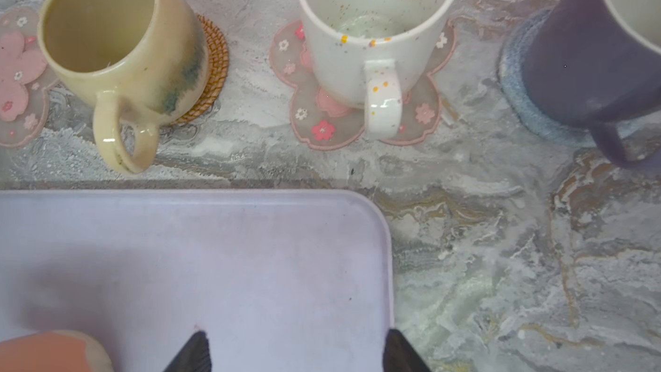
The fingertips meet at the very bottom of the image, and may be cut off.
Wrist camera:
[request] Estimate the sideways and vertical offset of the lavender mug located at <637, 42> from the gripper's line of sight. No need to be exact.
[reply] Right: 162 mm, up: 71 mm
[request] Is the rattan coaster located at <217, 46> found on the right side of the jaws from the camera's view?
[reply] No
[request] How far must I push the gripper forward so the fingertips line up with the lavender mug located at <637, 42>? No need to be exact.
[reply] Roughly 97 mm
[request] How much up-down offset separates the rattan coaster located at <217, 46> from the TCP's approach line in the tool frame? No need to be exact.
[reply] Up: 52 mm
